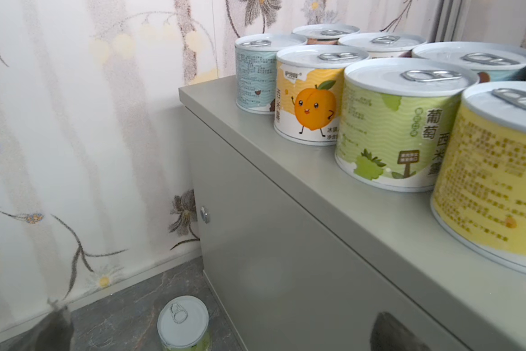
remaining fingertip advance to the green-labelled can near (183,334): 21 centimetres
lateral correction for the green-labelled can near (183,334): left
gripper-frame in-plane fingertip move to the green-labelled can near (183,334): 5 centimetres left and 32 centimetres down
